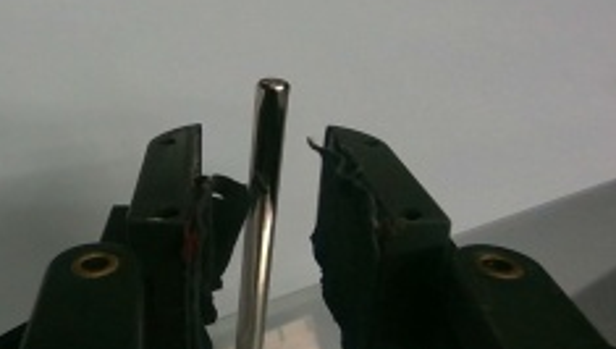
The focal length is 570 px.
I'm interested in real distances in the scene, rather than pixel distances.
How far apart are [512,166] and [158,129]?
15.0cm

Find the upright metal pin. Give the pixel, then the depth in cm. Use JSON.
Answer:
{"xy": [258, 237], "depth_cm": 9.7}

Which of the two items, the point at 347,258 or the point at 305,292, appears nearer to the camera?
the point at 347,258

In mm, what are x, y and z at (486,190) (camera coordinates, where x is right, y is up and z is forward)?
(65, -6, 228)

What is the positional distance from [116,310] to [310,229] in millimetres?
115

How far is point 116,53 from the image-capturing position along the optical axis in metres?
0.17

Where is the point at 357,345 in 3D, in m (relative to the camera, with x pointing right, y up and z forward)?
(0.007, -0.025, 0.086)

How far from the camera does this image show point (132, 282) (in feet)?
0.21

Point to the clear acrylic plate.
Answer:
[575,247]

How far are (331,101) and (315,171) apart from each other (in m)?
0.04

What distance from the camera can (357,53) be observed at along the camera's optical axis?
0.762 ft

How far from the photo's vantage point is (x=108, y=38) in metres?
0.17

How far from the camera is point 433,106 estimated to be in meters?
0.24

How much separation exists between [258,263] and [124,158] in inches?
2.67

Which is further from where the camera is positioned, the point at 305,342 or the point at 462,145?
the point at 462,145

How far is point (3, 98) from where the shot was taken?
0.14 meters

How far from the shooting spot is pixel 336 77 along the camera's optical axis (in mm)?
217

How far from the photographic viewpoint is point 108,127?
15.2cm

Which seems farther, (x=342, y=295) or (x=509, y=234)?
(x=509, y=234)
